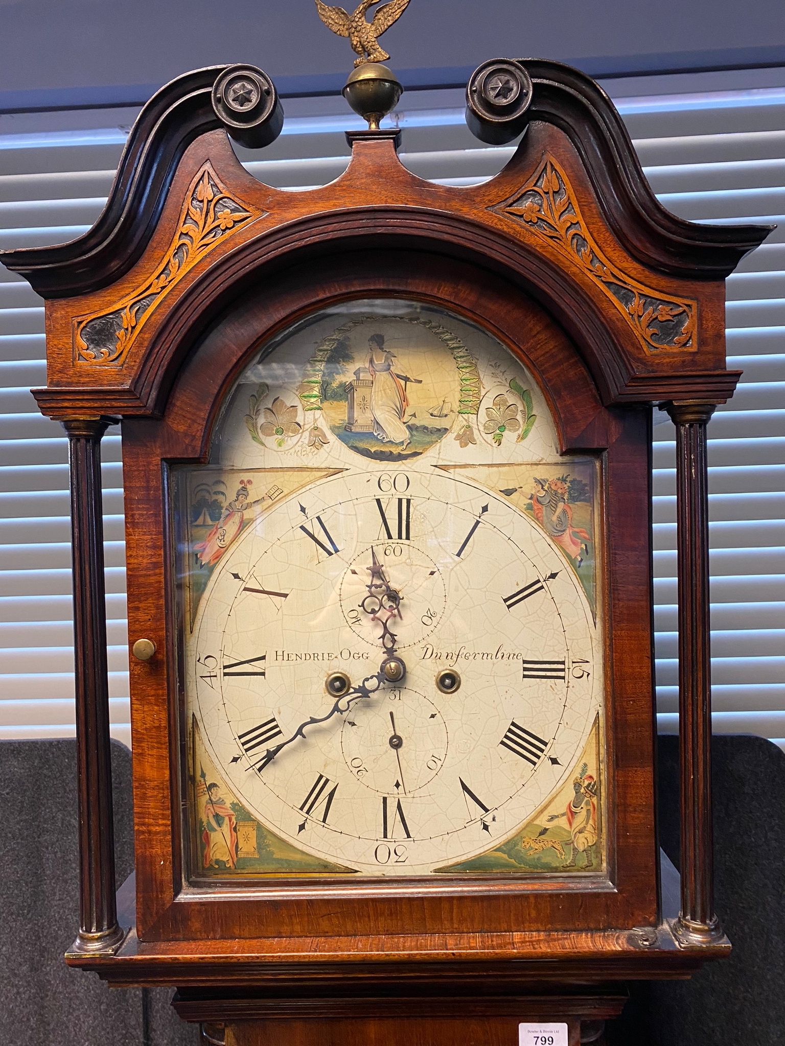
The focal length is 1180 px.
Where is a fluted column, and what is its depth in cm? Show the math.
Position in the image: (92, 693)
Edge pixels: (84, 418), (100, 949)
Span in pixels = sqrt((100 - 84)^2 + (949 - 418)^2) = 531 px
True span: about 40.2 cm
Distance = focal length * true span / span in pixels = 1180 * 40.2 / 531 = 89.3 cm
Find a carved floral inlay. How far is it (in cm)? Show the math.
Position in the image: (580, 246)
Edge pixels: (526, 185), (695, 351)
Span in pixels = sqrt((695 - 526)^2 + (351 - 185)^2) = 237 px
True span: about 17.8 cm
Distance = focal length * true span / span in pixels = 1180 * 17.8 / 237 = 88.6 cm
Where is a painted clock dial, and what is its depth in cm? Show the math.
Position in the image: (393, 614)
Edge pixels: (372, 300), (405, 874)
Span in pixels = sqrt((405 - 372)^2 + (874 - 300)^2) = 575 px
True span: about 44.9 cm
Distance = focal length * true span / span in pixels = 1180 * 44.9 / 575 = 92.1 cm
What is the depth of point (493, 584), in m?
0.92
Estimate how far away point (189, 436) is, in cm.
90.6
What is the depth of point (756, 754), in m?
1.15
